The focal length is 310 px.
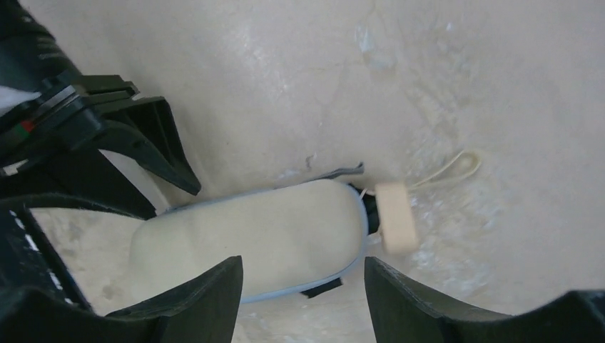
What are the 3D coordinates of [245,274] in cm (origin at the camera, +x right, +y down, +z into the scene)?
(-4.3, 6.6, 21.0)

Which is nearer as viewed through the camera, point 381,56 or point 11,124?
point 11,124

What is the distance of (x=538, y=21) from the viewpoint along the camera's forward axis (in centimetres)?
25.3

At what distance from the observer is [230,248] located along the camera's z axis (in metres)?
0.21

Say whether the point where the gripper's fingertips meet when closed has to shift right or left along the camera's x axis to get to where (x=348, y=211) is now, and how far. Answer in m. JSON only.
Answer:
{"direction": "right", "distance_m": 0.031}

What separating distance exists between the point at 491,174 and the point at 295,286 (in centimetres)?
18.6

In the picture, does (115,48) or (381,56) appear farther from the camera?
(115,48)

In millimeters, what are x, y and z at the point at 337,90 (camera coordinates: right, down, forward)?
(26, -75, 272)

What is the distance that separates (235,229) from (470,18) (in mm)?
258

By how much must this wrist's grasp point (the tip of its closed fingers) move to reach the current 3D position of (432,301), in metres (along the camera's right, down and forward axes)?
(0.036, -0.002, -0.063)

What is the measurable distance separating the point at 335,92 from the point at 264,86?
0.212 ft

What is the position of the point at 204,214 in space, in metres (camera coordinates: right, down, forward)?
(-0.077, 0.028, 0.229)

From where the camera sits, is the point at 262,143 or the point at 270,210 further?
the point at 262,143

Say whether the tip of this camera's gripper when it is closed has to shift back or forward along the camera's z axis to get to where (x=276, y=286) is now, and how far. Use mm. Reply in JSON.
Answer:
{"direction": "forward", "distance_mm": 66}

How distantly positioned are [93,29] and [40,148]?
0.638ft

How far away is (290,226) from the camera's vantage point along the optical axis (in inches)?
8.45

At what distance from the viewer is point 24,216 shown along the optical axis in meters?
0.31

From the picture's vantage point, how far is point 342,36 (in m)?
0.27

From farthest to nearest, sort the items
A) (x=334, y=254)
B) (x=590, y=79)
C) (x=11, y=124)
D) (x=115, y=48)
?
1. (x=115, y=48)
2. (x=590, y=79)
3. (x=334, y=254)
4. (x=11, y=124)

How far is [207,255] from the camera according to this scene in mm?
218

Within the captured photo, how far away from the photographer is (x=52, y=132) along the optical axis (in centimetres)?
15.3

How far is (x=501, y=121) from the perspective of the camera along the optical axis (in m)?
0.26

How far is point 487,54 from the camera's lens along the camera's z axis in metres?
0.26

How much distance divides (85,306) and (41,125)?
0.761ft

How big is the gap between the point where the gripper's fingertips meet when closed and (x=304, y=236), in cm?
6.7

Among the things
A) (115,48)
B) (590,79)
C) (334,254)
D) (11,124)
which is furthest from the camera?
(115,48)

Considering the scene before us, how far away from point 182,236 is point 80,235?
0.505ft
